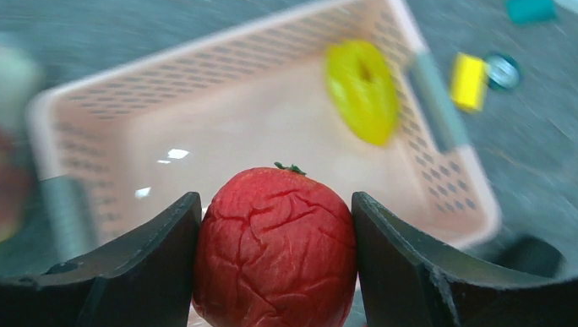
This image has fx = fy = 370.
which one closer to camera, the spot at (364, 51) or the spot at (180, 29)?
The spot at (364, 51)
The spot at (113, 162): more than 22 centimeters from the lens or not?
Yes
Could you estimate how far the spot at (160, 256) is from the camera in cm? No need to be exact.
9 centimeters
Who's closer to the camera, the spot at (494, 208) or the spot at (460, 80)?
The spot at (494, 208)
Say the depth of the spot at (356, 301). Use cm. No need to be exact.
33 centimeters
